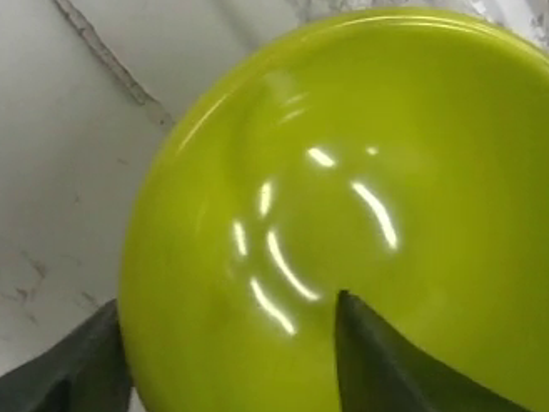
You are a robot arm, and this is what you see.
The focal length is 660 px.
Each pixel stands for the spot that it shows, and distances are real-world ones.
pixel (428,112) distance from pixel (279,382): 3 inches
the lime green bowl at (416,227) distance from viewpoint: 7 inches
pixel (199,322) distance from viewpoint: 6 inches
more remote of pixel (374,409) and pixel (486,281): Pixel (486,281)
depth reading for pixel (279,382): 6 inches
